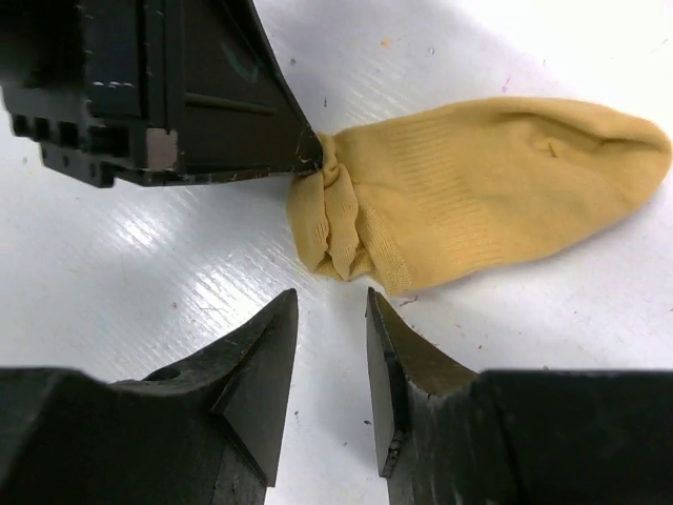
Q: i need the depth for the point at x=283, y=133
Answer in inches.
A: 6.1
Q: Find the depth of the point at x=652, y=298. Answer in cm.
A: 16.9
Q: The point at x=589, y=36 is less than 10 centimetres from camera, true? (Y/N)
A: N
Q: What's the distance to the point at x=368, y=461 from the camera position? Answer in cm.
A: 17.5
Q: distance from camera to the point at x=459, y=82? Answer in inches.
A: 7.2
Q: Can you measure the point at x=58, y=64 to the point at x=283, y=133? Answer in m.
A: 0.077
